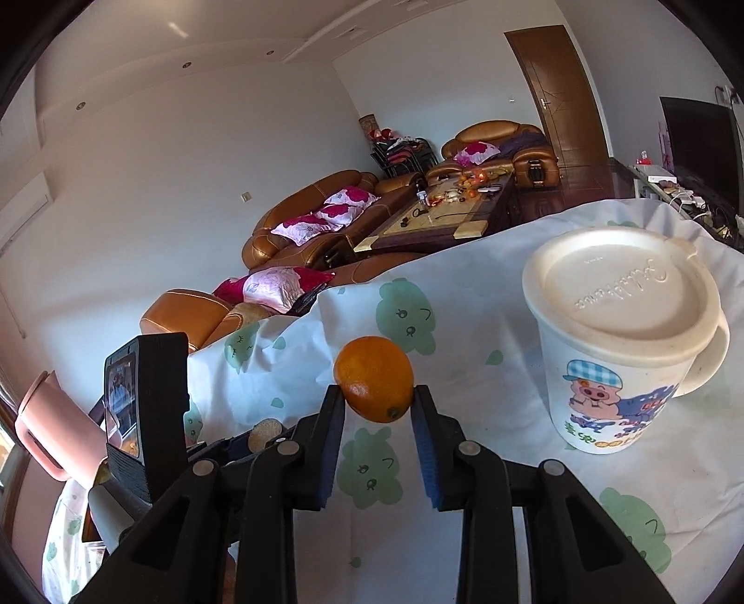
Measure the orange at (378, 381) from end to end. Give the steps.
Real size ≈ 3.7 cm
Opposite edges: (355, 339), (398, 418)
Size in the image = √((398 - 355)² + (418 - 339)²) = 90 px
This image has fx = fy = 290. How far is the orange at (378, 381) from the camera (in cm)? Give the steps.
Depth = focal length · real size / size in the image = 290 · 3.7 / 90 = 11.9 cm
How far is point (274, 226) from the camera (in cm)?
246.3
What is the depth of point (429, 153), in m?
3.544
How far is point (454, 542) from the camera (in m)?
0.113
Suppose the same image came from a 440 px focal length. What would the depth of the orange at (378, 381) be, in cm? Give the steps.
Depth = focal length · real size / size in the image = 440 · 3.7 / 90 = 18.1 cm
